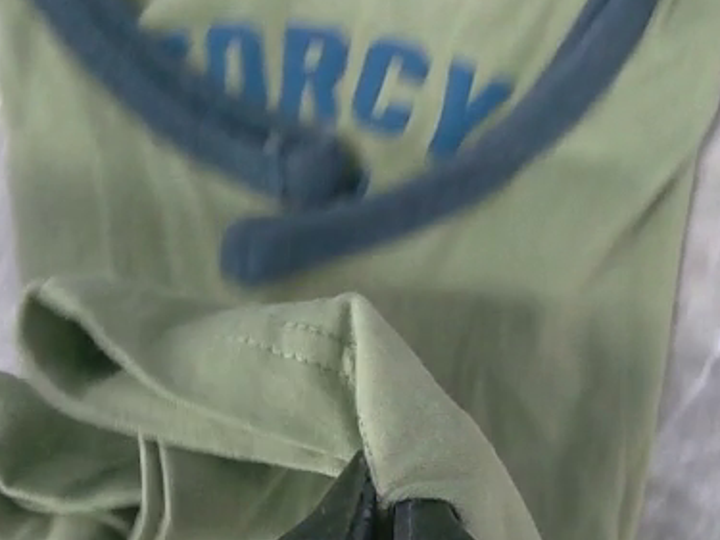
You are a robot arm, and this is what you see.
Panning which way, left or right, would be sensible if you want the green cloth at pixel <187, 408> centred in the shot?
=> Left.
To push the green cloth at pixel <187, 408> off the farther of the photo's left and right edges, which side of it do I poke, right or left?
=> Left.
